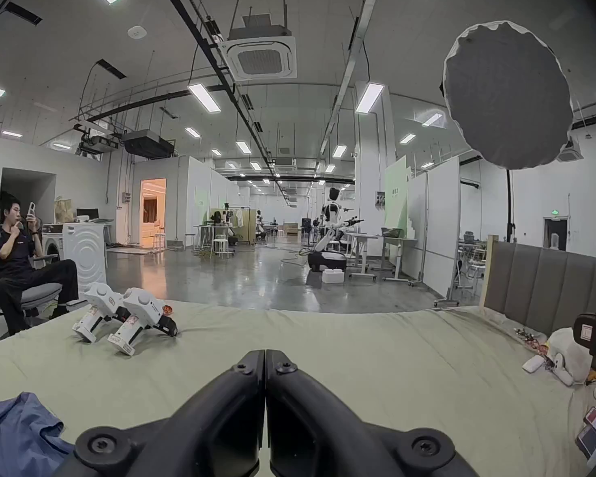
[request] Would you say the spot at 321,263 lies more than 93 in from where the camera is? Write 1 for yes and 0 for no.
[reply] 1
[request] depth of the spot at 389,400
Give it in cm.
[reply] Around 40.8 cm.
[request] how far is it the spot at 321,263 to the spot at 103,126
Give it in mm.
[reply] Around 7087 mm.
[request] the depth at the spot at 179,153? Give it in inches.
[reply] Around 256.6 in.
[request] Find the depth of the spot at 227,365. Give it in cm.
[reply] Around 51.6 cm.
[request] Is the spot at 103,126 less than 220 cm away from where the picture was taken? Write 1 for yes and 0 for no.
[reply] 0
